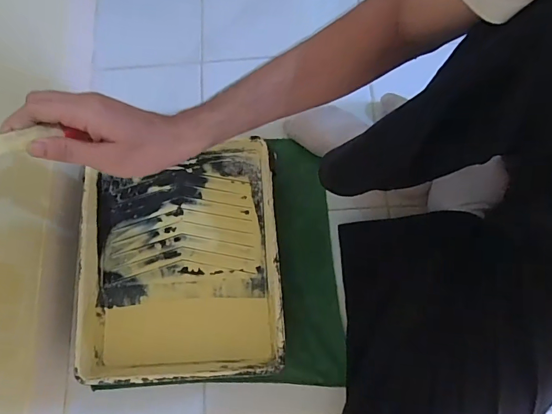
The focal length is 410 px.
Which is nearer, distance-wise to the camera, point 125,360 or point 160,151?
point 160,151

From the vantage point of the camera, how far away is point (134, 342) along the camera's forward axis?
0.59 metres

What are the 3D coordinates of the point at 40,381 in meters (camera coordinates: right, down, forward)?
(-0.321, 0.238, 0.538)

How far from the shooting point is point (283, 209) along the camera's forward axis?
2.224 feet

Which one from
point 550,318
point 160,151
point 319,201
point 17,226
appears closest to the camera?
point 160,151

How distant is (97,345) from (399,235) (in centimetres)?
47.1

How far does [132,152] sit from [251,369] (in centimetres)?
33.6

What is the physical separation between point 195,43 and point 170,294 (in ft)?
1.54

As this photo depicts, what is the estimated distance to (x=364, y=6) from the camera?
1.306ft

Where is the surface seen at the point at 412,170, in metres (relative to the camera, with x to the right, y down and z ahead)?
(0.162, -0.044, 0.507)

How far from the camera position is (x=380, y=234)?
631 mm

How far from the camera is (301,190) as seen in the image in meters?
0.68

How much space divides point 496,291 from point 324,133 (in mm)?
337

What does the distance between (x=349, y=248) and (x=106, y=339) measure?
0.39 m

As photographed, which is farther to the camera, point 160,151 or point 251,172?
point 251,172

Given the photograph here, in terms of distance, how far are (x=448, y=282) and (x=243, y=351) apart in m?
0.31

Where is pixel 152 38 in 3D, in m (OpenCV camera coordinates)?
(-0.232, -0.318, 0.764)

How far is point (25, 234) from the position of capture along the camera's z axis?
1.680 ft

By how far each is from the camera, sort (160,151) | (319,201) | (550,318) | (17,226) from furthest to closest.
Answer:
1. (319,201)
2. (550,318)
3. (17,226)
4. (160,151)

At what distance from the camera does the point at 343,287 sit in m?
0.63

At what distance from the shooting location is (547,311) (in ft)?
1.84

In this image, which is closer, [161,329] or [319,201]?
[161,329]

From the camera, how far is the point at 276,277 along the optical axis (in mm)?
569
